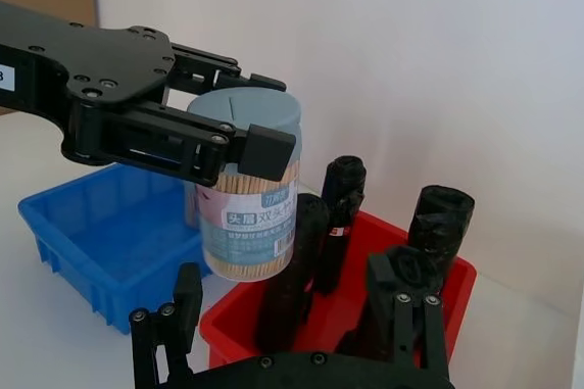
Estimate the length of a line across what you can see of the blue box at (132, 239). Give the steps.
Actual size: about 16.3 cm
Opposite edges: (60, 273), (182, 217)
Size in pixels = sqrt((182 - 60)^2 + (273 - 217)^2) = 134 px
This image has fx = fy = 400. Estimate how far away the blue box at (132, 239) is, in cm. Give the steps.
Distance from the camera = focal length * actual size / size in pixels = 400 * 16.3 / 134 = 48.7 cm
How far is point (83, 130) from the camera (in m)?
0.13
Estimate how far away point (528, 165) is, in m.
0.44
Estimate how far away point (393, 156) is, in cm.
53.9
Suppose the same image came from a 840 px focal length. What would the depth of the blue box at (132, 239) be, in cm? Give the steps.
Distance from the camera = focal length * actual size / size in pixels = 840 * 16.3 / 134 = 102.2 cm
